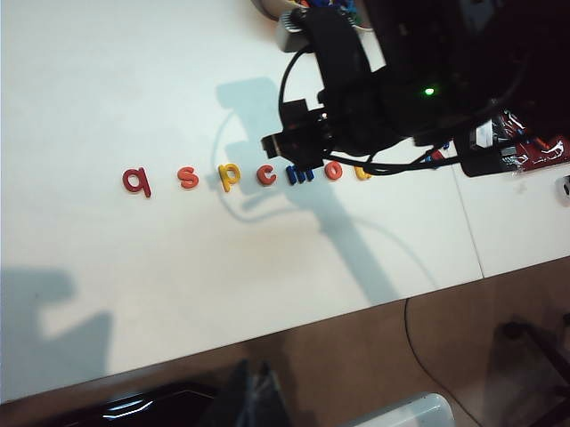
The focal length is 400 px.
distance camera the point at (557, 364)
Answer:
157.9 centimeters.
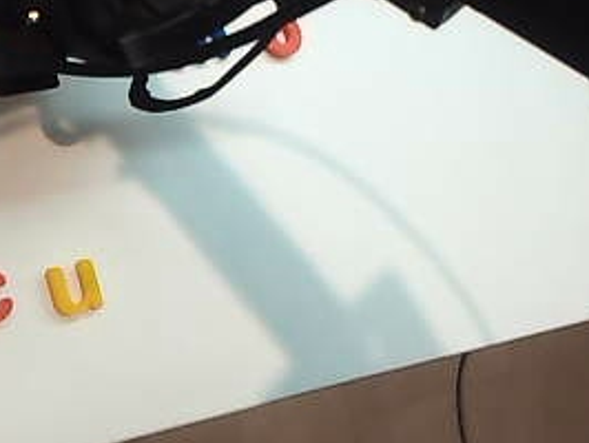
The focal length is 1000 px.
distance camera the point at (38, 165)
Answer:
44.9 centimeters.
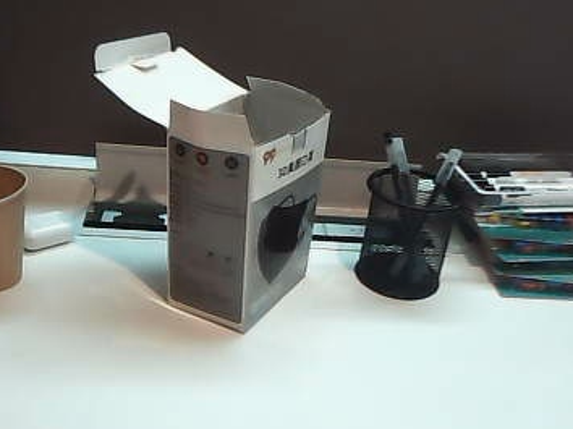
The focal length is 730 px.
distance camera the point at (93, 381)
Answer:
54.6 centimeters.
